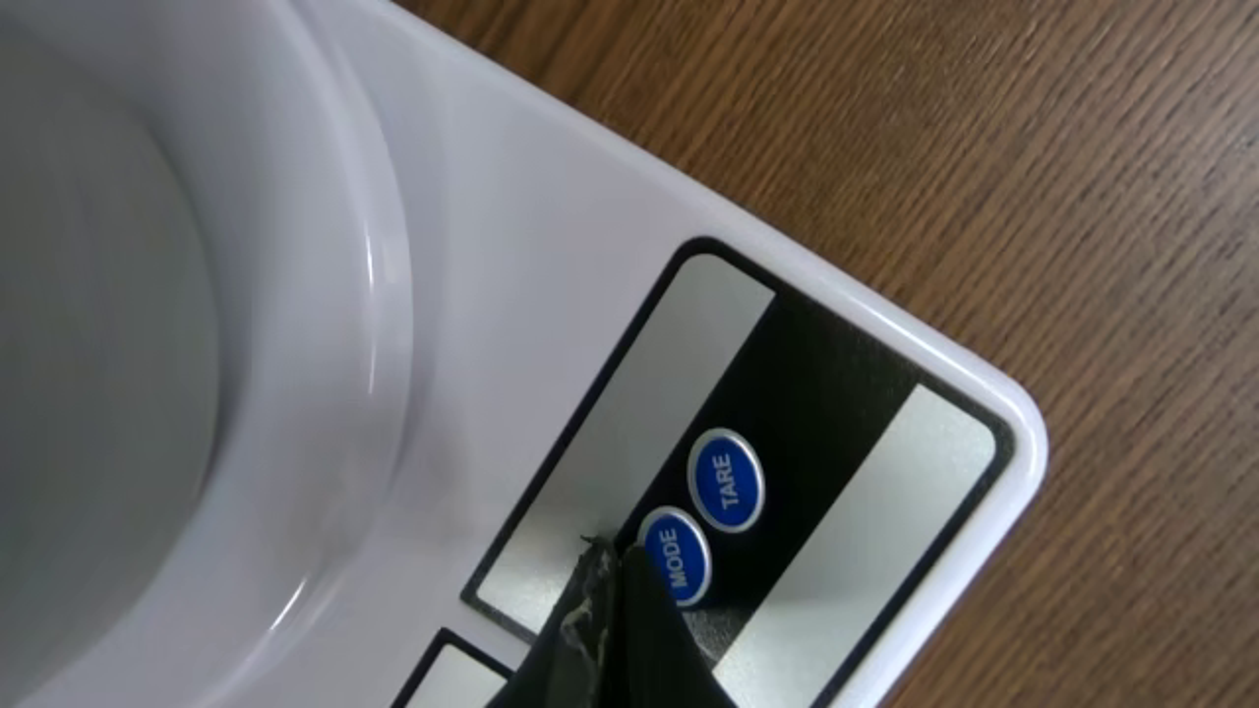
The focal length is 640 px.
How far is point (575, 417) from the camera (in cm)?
9.6
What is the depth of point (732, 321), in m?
0.092
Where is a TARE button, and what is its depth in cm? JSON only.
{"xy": [722, 465], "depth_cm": 9.4}
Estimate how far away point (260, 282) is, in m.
0.087
